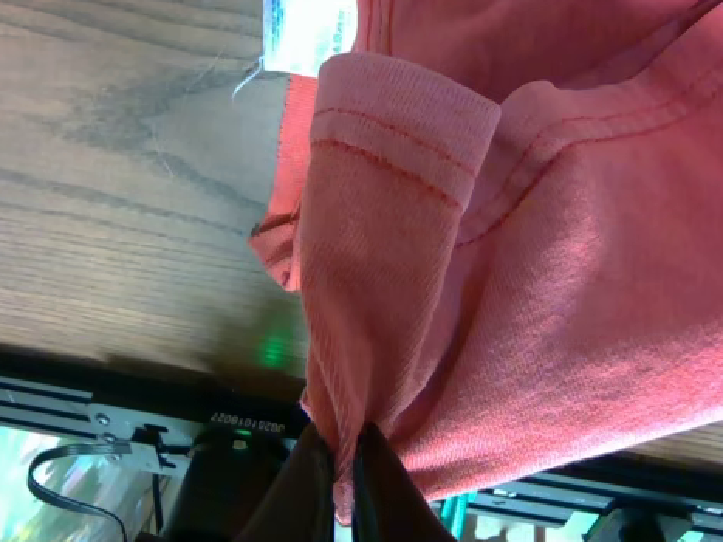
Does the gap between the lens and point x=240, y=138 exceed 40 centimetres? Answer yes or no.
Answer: No
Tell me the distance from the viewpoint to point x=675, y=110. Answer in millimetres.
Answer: Somewhere near 176 millimetres.
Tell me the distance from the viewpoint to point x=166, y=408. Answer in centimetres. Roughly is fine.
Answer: About 30 centimetres.
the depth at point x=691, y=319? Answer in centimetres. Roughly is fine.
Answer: I'd estimate 17 centimetres.
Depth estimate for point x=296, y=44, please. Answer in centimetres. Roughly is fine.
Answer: It's roughly 18 centimetres from the lens.
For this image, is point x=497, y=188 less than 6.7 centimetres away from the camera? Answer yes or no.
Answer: No
